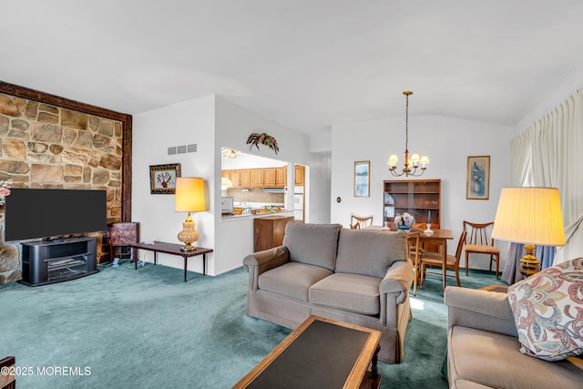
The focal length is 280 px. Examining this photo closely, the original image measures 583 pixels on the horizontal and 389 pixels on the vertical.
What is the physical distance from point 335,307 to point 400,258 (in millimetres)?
848

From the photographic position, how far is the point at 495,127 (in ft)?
15.7

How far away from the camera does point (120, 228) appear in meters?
5.01

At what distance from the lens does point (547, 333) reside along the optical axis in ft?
4.58

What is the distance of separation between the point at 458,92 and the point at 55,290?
6.04 metres

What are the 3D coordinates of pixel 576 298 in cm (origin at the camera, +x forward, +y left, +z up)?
(139, -144, -52)

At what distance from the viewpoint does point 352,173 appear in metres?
5.86

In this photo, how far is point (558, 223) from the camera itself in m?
1.85

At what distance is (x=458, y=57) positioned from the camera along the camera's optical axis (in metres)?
2.84

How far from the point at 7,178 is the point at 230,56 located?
3.68 metres

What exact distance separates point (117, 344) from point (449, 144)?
18.4 feet

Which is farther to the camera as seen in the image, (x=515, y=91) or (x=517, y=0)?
(x=515, y=91)

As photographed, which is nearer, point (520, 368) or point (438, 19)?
point (520, 368)

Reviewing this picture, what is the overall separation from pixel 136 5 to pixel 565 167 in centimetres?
412

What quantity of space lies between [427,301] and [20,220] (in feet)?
18.0

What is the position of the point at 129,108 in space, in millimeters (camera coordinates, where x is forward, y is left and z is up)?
(4945, 2897, 1534)

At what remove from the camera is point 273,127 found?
226 inches

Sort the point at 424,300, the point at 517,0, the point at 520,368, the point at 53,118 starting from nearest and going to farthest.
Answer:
the point at 520,368
the point at 517,0
the point at 424,300
the point at 53,118

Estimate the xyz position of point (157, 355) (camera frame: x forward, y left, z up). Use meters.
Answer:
(2.19, 1.07, -1.28)

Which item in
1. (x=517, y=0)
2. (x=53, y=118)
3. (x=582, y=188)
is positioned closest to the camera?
(x=517, y=0)

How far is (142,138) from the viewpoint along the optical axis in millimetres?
5195

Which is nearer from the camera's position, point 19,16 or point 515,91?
point 19,16

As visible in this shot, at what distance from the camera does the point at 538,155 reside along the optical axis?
335cm
